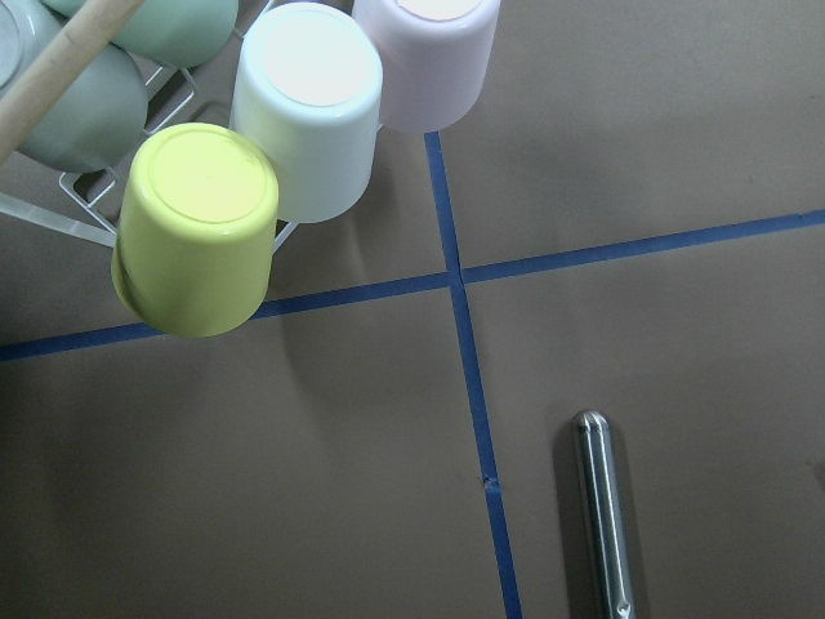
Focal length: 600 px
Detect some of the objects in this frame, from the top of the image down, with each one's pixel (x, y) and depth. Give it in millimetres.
white cup: [168, 32], 289 mm
wooden stick: [84, 36], 220 mm
white cup: [435, 54], 254 mm
metal rod: [157, 80], 384 mm
white cup: [308, 83], 236 mm
white cup: [101, 116], 289 mm
metal rod: [66, 181], 383 mm
white wire rack: [88, 192], 385 mm
yellow cup: [192, 254], 237 mm
metal rod: [598, 481], 368 mm

